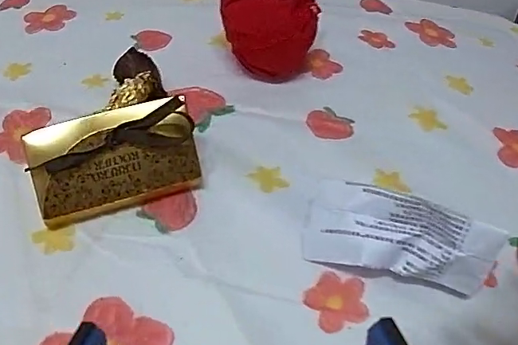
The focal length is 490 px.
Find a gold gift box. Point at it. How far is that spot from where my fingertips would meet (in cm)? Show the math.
Where the fingertips would meet: at (234, 334), depth ≈ 13.1 cm
Gold gift box: at (115, 159), depth ≈ 27.2 cm
Forward = object depth - fingertip depth = 27.2 - 13.1 = 14.1 cm
Right of the fingertips ≈ -6.8 cm
Down from the fingertips ≈ -6.2 cm
Total distance = √(forward² + right² + down²) = √(14.1² + (-6.8)² + (-6.2)²) = 16.8 cm
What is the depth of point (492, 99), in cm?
38.6
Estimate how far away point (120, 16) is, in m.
0.432
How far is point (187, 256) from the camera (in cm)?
26.9
